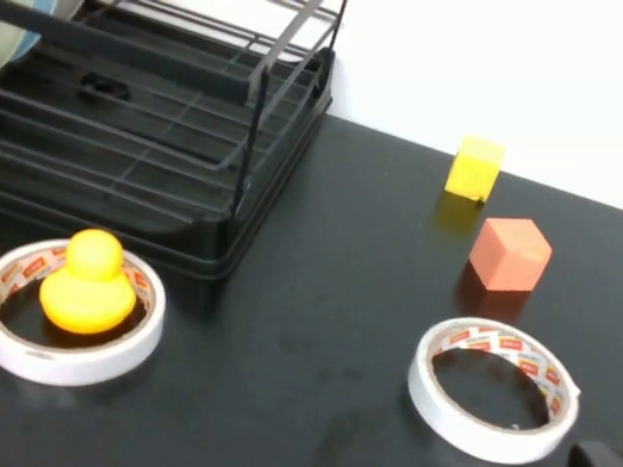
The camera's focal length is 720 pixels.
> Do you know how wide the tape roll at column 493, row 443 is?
9.0cm
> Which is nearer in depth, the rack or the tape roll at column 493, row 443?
the tape roll
